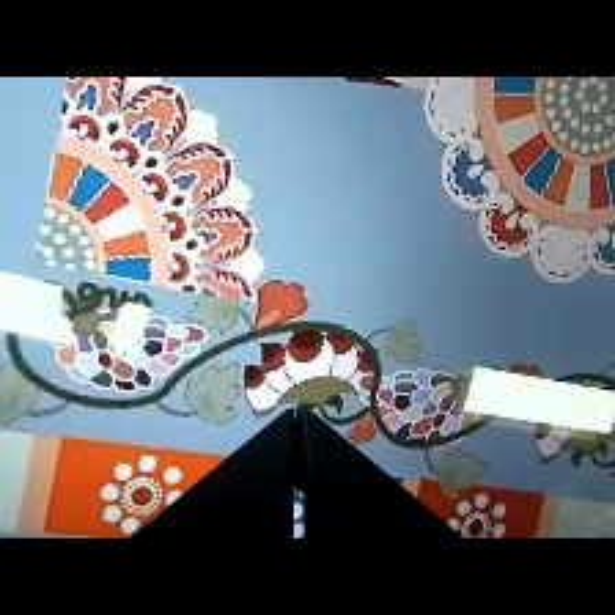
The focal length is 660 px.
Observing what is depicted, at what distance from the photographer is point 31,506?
18.99 inches

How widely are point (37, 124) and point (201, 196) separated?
0.121m

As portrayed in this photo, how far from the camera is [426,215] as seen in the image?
53.3 centimetres

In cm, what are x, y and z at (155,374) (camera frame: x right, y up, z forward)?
(-9.9, -4.2, 49.3)

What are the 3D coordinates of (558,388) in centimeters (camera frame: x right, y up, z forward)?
(24.3, -6.3, 59.2)

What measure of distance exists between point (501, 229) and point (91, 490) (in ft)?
1.274

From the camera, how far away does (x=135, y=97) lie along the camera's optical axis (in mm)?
461

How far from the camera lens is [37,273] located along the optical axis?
461mm

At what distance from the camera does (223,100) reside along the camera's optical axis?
0.477 metres

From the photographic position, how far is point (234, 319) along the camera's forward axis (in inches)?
19.82

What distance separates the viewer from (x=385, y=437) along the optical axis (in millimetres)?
553

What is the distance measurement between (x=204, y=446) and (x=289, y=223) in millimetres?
184

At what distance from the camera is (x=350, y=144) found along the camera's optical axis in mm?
507

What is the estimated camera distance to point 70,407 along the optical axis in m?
0.480

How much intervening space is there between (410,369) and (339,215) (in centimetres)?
14.2

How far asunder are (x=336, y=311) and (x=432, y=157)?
0.477ft

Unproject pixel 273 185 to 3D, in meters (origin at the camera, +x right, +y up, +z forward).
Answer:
(-0.011, 0.101, 0.496)

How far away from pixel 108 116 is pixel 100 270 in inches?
4.23
